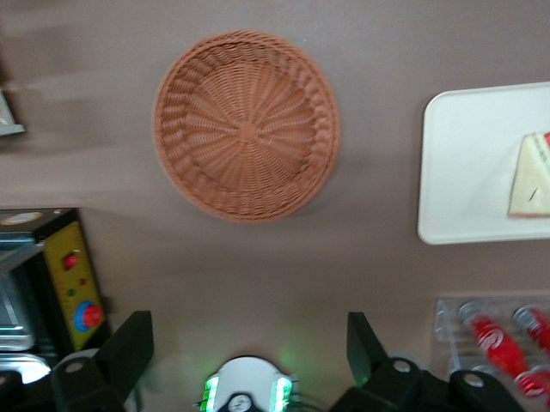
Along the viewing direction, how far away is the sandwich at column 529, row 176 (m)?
0.565
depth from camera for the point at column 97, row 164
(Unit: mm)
608
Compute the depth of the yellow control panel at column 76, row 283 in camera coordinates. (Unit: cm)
62.1
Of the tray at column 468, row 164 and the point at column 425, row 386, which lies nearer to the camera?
point at column 425, row 386
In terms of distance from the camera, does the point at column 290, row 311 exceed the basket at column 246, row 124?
yep
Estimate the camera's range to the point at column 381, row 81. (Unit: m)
0.531
